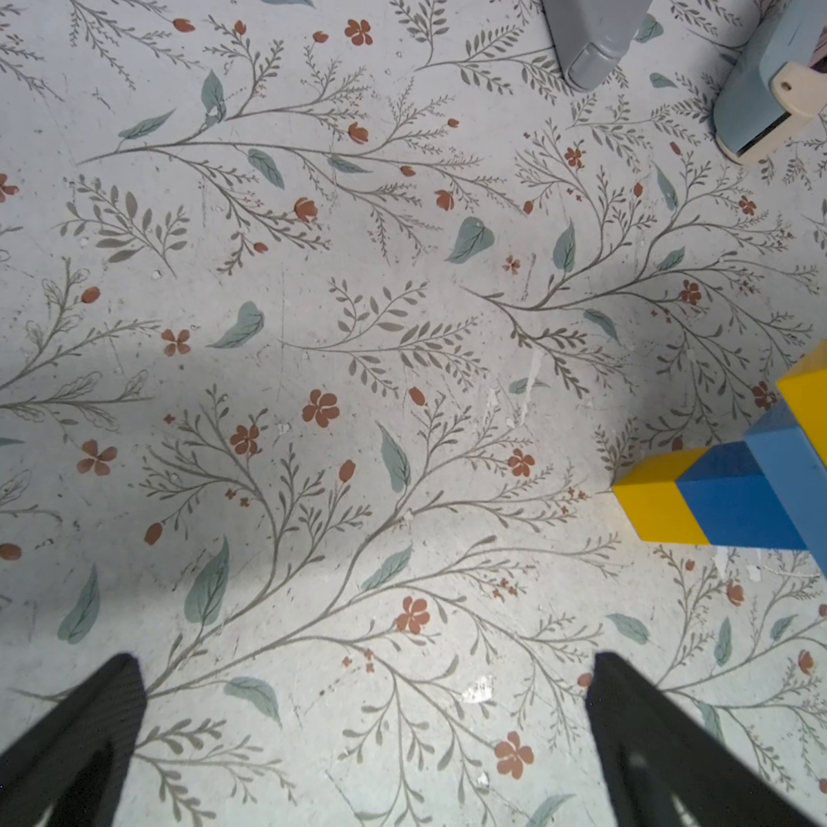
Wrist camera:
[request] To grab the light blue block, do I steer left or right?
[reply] Right.
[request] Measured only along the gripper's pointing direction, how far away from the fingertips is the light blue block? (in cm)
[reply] 6.9 cm.
